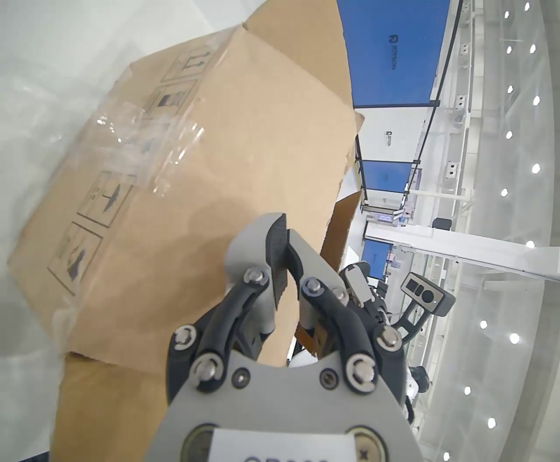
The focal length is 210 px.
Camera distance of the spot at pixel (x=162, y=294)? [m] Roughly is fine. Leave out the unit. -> 0.12
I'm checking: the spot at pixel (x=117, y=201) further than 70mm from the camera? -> yep
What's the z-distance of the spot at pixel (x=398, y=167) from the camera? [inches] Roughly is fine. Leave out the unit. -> 150
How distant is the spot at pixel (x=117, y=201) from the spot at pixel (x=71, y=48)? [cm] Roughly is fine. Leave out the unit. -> 19
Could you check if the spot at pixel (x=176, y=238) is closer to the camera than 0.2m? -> yep
